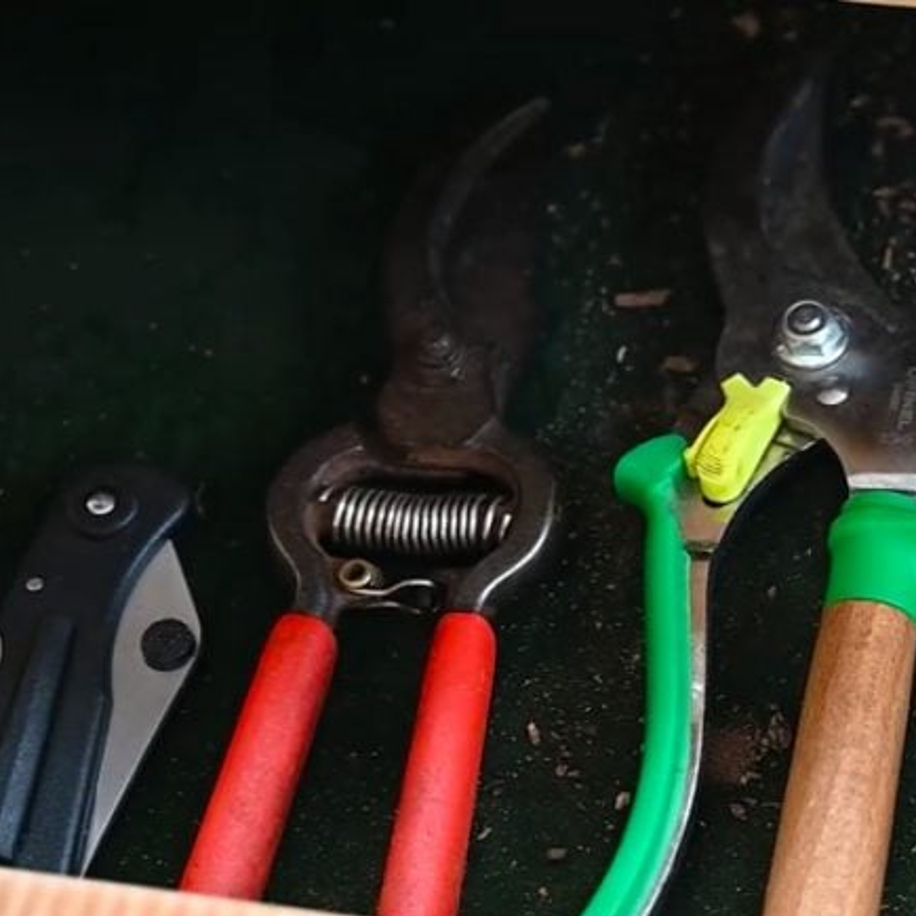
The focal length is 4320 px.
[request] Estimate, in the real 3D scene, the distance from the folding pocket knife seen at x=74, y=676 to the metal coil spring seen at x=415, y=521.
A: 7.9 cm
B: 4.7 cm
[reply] A
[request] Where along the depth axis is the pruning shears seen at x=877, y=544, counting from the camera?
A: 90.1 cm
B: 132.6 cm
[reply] A
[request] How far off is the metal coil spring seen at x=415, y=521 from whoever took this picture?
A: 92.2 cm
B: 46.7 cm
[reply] A
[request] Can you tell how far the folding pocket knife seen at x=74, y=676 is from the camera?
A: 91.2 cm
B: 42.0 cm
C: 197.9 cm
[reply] A
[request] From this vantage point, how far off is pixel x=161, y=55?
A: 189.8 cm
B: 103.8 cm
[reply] B
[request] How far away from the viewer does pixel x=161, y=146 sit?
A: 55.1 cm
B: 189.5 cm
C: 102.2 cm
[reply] C
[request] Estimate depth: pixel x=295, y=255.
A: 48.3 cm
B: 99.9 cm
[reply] B
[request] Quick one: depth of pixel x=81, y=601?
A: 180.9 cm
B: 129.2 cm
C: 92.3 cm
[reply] C
